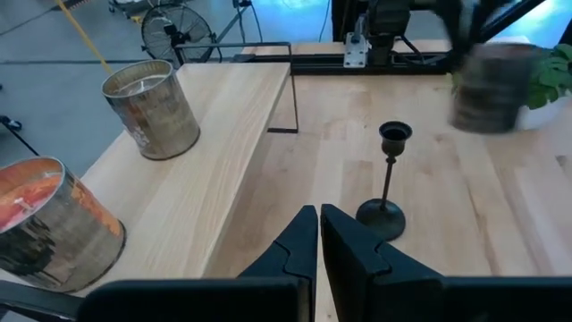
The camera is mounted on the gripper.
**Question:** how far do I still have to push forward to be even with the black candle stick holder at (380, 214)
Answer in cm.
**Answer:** 26.3 centimeters

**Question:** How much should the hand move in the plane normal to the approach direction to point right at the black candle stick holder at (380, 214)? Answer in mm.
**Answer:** 119 millimeters right, 150 millimeters down

